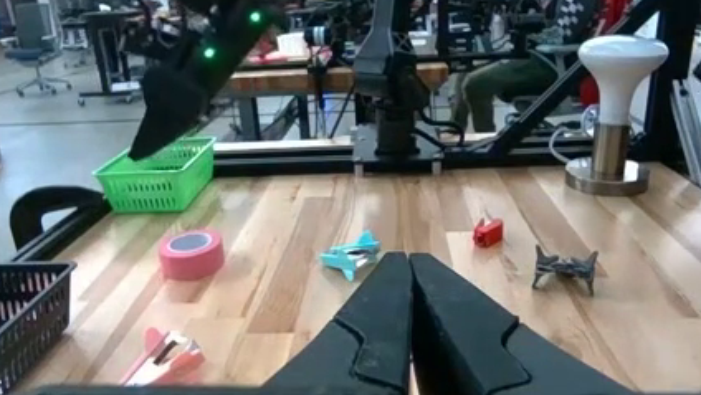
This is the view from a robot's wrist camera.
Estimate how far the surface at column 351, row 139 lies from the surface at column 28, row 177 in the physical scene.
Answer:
315.8 centimetres.
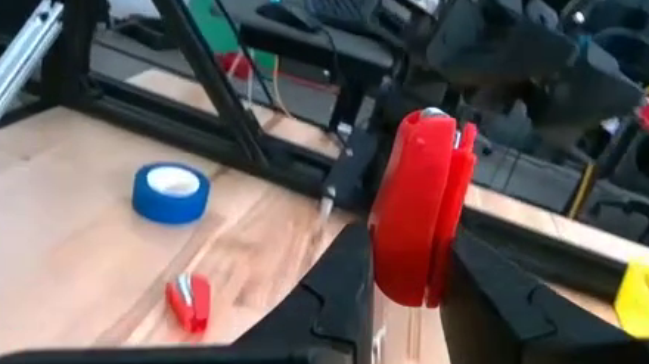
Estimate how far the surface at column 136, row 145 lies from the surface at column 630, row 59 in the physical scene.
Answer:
359.8 centimetres.
